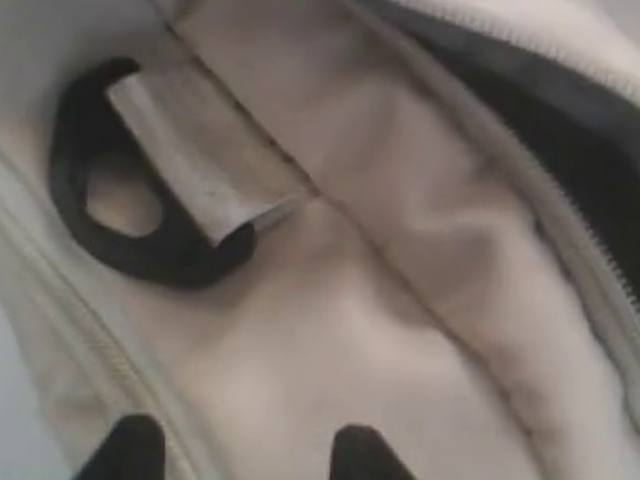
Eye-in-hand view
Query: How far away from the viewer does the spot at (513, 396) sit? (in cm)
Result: about 15.6 cm
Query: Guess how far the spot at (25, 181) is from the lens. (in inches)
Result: about 6.5 in
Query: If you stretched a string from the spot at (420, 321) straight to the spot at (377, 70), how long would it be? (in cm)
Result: about 4.7 cm
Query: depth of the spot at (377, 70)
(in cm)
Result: about 16.7 cm
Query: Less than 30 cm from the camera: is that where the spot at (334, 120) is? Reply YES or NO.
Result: YES
